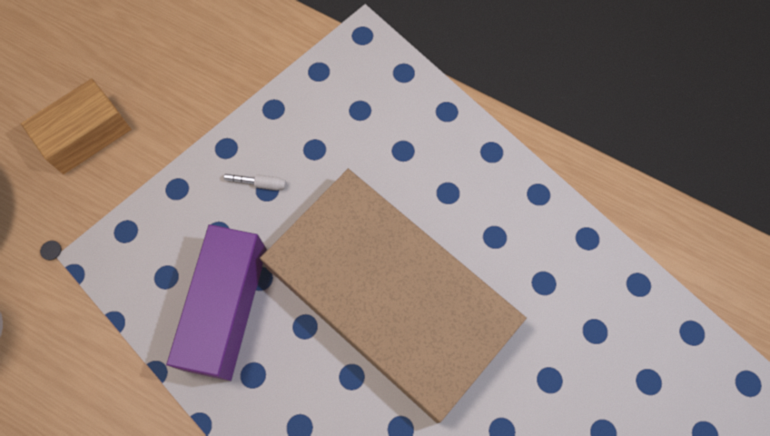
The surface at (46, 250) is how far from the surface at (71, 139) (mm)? 102
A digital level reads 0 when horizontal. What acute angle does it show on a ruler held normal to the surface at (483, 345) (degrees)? 90
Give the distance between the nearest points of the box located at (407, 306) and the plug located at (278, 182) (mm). 41
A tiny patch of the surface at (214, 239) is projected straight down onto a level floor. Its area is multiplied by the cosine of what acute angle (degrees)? 0
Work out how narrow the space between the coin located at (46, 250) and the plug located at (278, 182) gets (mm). 157
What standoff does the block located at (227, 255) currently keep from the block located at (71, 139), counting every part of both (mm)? 146
